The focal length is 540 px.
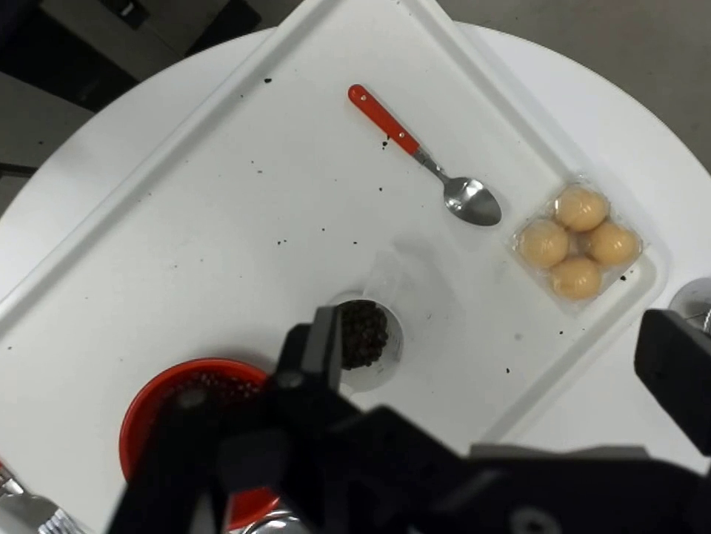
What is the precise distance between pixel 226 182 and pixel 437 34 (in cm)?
24.9

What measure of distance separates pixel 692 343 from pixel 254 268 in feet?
1.477

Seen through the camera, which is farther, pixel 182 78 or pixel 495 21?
pixel 495 21

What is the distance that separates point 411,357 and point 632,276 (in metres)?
0.253

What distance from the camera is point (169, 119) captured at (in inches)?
20.82

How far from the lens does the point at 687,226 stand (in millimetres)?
578

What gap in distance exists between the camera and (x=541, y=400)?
0.562 m

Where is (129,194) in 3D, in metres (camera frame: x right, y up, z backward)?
(-0.208, 0.067, -0.514)

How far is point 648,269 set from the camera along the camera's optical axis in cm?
56.0

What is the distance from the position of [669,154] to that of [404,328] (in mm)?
339

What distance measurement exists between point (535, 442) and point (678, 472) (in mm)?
533

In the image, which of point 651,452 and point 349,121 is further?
point 651,452

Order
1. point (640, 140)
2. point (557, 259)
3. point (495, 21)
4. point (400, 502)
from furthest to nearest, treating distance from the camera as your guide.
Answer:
1. point (495, 21)
2. point (640, 140)
3. point (557, 259)
4. point (400, 502)

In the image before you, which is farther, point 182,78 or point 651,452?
point 651,452

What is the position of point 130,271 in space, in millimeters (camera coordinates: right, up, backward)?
(-216, -5, -536)

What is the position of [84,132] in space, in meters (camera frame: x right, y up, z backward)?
(-0.256, 0.127, -0.528)

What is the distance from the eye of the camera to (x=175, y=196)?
531mm

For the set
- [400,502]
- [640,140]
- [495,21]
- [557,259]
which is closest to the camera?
[400,502]

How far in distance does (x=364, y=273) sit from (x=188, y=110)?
0.753 ft

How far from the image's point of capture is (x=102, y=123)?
52.8 cm

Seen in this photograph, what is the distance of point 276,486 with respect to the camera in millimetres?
118

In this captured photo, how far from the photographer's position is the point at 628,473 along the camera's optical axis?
91 mm

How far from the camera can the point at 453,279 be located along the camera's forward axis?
0.556m
